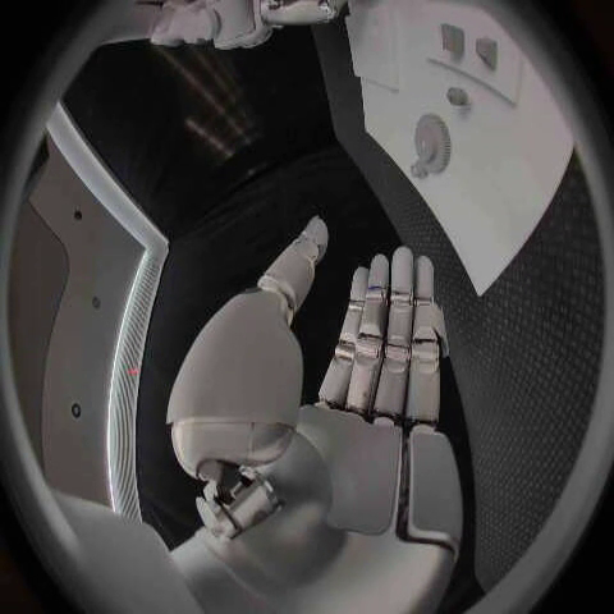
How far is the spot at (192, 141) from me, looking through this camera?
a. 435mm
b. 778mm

b.

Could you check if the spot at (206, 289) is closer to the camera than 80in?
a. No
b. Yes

b.

